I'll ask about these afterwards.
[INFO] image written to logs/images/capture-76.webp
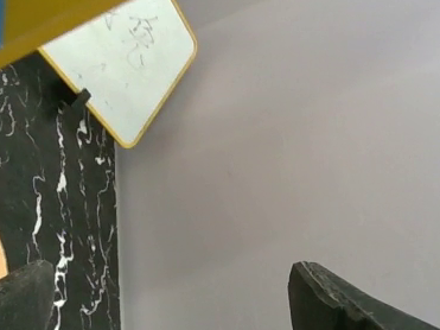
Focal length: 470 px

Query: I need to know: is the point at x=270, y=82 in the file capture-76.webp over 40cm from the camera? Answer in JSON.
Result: {"answer": true}
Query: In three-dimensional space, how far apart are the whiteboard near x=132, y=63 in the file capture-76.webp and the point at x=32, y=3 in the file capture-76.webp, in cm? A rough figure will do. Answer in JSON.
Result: {"answer_cm": 36}
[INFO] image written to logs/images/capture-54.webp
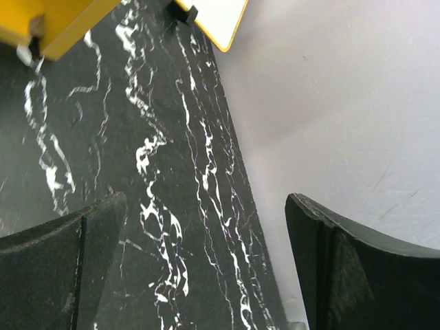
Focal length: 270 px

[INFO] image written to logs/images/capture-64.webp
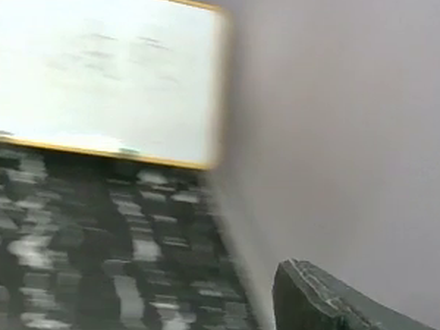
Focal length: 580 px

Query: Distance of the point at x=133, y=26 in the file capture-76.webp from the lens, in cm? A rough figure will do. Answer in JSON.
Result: {"answer_cm": 63}
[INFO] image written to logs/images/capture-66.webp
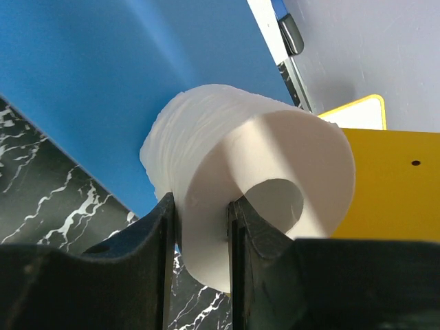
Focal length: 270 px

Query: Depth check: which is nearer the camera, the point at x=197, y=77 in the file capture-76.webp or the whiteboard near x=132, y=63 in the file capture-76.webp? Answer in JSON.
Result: {"answer": "whiteboard near x=132, y=63 in the file capture-76.webp"}
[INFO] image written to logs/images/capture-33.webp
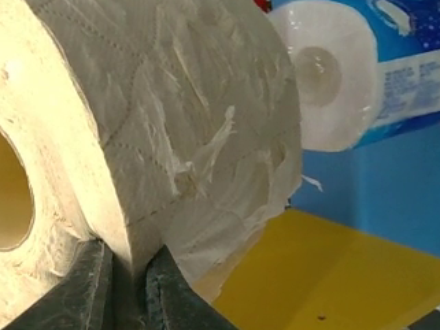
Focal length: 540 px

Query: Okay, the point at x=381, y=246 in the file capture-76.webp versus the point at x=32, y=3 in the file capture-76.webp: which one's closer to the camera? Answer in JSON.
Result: {"answer": "point at x=32, y=3 in the file capture-76.webp"}
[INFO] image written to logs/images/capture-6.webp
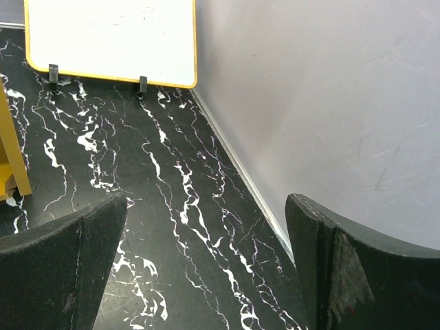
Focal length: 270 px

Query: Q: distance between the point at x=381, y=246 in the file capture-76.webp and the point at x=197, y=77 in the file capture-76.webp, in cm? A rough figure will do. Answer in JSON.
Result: {"answer_cm": 39}
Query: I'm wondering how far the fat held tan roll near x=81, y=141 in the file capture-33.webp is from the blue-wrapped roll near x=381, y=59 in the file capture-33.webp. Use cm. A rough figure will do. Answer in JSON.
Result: {"answer_cm": 24}
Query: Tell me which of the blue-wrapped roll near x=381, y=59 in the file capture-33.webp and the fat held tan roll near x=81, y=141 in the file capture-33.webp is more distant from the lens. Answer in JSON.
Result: {"answer": "blue-wrapped roll"}
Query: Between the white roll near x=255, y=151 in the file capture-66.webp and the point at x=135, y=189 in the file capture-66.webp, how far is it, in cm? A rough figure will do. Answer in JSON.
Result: {"answer_cm": 12}
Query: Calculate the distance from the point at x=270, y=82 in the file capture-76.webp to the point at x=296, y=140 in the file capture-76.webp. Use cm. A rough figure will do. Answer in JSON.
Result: {"answer_cm": 11}
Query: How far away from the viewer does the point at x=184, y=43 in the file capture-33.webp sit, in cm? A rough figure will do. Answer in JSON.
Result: {"answer_cm": 15}
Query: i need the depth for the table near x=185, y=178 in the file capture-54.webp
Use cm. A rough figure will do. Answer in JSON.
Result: {"answer_cm": 32}
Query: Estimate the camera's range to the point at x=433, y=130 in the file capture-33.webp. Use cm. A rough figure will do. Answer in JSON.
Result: {"answer_cm": 43}
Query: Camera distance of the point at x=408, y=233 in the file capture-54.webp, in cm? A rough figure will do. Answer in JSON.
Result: {"answer_cm": 38}
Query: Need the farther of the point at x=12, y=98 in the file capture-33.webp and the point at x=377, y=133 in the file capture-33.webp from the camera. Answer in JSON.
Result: {"answer": "point at x=377, y=133 in the file capture-33.webp"}
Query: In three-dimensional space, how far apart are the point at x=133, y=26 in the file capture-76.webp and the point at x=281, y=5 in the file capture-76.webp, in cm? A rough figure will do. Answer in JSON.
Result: {"answer_cm": 24}
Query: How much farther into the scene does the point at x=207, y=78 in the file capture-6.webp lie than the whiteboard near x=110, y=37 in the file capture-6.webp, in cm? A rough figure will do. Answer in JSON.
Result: {"answer_cm": 13}
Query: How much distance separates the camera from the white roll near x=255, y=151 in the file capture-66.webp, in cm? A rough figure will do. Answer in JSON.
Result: {"answer_cm": 12}
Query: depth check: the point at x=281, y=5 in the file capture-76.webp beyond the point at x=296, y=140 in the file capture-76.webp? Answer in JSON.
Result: {"answer": true}
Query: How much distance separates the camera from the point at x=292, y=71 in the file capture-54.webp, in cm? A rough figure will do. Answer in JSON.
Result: {"answer_cm": 50}
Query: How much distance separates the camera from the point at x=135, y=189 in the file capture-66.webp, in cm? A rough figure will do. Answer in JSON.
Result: {"answer_cm": 21}
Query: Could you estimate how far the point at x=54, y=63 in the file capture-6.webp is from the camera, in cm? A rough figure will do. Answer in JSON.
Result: {"answer_cm": 44}
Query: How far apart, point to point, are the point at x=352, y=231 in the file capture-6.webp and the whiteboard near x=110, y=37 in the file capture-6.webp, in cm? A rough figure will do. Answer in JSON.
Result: {"answer_cm": 53}
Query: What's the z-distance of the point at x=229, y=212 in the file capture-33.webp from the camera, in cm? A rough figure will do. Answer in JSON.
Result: {"answer_cm": 16}
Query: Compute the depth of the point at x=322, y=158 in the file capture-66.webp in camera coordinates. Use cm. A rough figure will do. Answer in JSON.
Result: {"answer_cm": 14}
